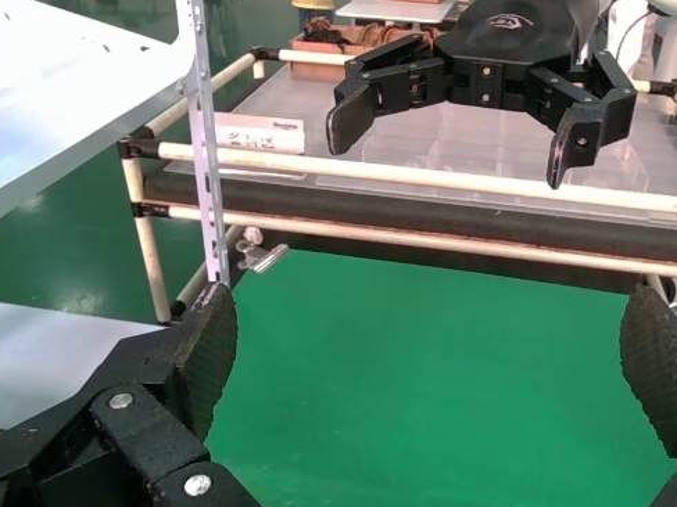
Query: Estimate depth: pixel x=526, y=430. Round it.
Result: Roughly 59cm from the viewpoint.
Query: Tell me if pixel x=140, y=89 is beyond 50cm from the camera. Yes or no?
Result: Yes
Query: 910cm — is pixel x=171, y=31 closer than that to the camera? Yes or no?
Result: Yes
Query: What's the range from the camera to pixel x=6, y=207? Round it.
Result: It's about 44cm away.
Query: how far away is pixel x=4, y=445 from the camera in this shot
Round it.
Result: 10cm.
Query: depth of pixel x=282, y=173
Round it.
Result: It's roughly 109cm from the lens.
